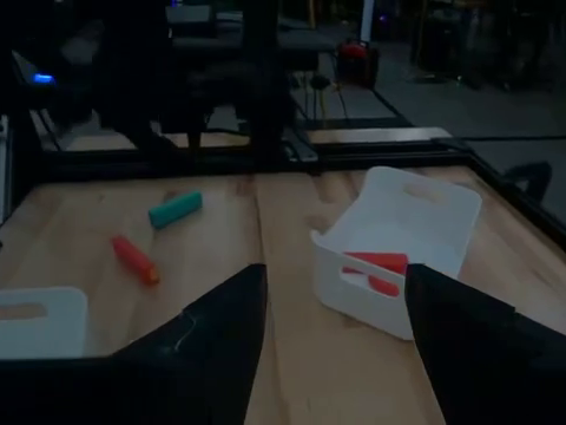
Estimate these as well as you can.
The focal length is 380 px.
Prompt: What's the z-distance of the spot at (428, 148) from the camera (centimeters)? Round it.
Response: 71cm

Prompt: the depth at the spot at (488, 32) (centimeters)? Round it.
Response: 422cm

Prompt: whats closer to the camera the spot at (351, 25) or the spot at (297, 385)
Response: The spot at (297, 385)

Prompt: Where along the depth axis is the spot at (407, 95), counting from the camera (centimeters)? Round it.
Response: 389cm

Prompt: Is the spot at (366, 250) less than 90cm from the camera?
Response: Yes

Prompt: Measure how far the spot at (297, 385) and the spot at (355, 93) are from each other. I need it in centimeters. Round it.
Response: 386cm

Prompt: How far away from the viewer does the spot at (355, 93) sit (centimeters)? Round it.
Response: 386cm

